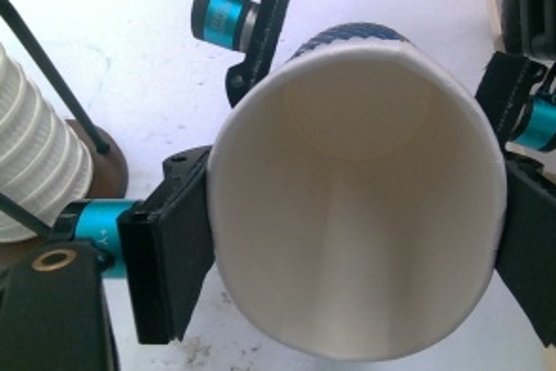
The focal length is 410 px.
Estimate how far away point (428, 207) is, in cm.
11.5
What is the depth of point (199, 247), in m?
0.085
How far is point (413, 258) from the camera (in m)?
0.110
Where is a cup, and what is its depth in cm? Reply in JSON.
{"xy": [356, 167], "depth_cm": 15.8}
